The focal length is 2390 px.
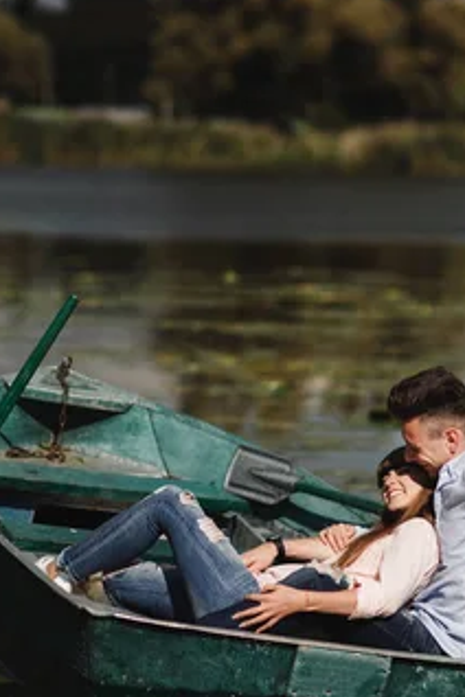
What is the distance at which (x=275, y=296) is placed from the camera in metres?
31.4

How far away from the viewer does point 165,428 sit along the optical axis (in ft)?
37.4

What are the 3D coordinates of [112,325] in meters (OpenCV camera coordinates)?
(-1.27, -0.24, 25.32)

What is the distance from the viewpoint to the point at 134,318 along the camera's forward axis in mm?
26405

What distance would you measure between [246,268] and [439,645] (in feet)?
102

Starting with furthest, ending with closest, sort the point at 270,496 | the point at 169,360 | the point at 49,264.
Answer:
the point at 49,264
the point at 169,360
the point at 270,496

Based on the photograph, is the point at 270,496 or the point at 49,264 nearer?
the point at 270,496

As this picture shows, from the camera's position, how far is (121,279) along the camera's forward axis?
3463 cm

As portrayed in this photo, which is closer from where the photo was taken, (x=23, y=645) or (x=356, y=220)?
(x=23, y=645)

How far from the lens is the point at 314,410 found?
1739cm

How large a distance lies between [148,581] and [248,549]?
1.65 m

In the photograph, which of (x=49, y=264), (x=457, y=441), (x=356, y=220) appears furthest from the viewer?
(x=356, y=220)

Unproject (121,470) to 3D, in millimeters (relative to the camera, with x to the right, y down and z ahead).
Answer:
(-527, 580, 11355)

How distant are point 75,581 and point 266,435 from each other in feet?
23.3

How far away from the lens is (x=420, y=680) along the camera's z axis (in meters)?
8.35

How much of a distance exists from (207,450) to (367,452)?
13.5 feet

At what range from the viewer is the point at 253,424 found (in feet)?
54.1

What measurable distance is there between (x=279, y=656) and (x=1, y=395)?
128 inches

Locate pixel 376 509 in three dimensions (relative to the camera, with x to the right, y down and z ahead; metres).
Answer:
(0.61, 0.69, 10.21)

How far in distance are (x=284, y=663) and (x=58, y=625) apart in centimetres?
80

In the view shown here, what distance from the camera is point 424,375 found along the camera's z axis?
27.1ft

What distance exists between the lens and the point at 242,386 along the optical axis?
746 inches

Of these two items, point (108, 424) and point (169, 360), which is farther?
point (169, 360)
